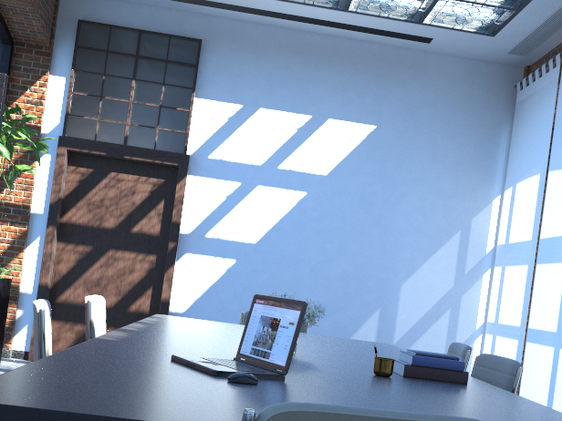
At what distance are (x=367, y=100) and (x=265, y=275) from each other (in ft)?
7.43

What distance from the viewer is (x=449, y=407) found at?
258 centimetres

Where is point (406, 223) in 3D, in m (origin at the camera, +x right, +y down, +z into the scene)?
(1.41, 0.15, 9.08)

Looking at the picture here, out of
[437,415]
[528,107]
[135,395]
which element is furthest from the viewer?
[528,107]

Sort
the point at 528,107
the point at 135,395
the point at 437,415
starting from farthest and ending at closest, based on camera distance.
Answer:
1. the point at 528,107
2. the point at 135,395
3. the point at 437,415

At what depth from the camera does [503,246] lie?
28.8 feet

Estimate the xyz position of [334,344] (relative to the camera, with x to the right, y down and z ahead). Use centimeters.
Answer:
(34, 87, 516)

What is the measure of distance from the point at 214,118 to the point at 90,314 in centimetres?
447

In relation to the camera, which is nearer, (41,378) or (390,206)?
(41,378)

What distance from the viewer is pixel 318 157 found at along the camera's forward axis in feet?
29.8

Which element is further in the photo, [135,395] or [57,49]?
[57,49]

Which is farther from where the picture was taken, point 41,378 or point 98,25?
point 98,25

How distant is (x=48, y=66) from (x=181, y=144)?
162 centimetres

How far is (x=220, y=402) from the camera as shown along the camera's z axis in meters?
2.07

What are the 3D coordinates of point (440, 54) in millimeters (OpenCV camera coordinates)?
(1803, -1760, 9273)

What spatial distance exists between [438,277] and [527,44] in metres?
2.66

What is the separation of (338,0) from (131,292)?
3.76 m

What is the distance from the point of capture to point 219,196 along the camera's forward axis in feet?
29.5

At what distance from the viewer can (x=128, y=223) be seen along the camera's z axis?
896 cm

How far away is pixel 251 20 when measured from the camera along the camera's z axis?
359 inches

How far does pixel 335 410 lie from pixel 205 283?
7.52 metres

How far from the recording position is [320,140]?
29.9ft

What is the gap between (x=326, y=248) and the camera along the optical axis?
9.00 meters
